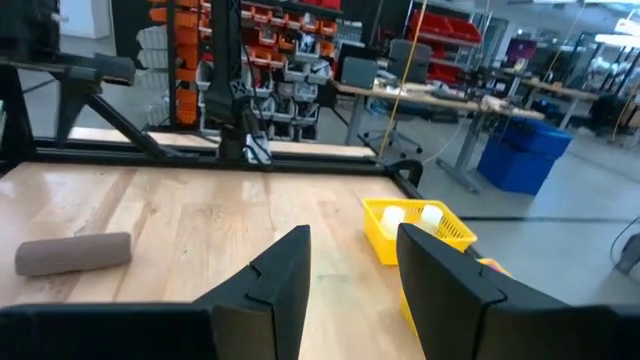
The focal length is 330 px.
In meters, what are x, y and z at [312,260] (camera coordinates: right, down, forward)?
(-0.013, 0.116, 0.477)

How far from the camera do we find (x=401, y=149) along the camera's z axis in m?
3.42

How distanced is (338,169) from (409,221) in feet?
0.76

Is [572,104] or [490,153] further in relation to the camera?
[572,104]

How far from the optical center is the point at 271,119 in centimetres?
231.0

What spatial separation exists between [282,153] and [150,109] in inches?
85.42

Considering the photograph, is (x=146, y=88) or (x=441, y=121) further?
(x=441, y=121)

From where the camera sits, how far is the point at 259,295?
2.40 inches

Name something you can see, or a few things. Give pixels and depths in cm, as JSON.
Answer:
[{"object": "brown roll", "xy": [73, 253], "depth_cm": 36.7}]

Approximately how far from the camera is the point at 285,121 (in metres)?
2.31

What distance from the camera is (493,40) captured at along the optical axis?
492.2cm

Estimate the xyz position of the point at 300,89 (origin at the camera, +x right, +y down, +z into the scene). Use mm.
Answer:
(-140, -625, 2215)

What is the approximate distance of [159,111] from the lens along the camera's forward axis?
250.1cm

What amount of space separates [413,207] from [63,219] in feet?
1.76

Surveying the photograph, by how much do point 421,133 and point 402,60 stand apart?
108.6 cm

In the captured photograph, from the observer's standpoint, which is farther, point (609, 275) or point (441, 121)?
point (441, 121)

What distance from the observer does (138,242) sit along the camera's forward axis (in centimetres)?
44.4

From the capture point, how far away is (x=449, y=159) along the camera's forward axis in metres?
3.45
